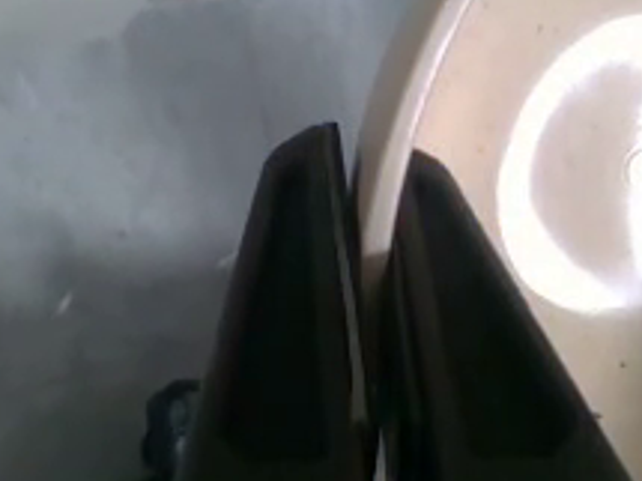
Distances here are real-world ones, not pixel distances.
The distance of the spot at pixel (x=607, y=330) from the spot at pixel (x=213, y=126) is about 58 cm.
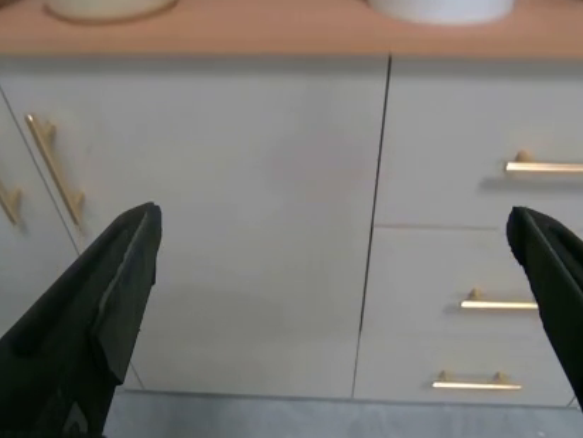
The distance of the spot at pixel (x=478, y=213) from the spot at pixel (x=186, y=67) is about 36 cm.
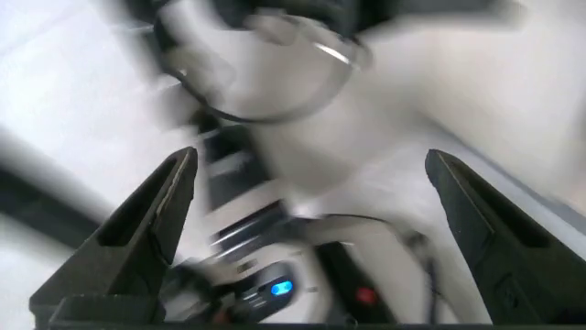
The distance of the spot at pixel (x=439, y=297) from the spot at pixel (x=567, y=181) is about 37 cm.
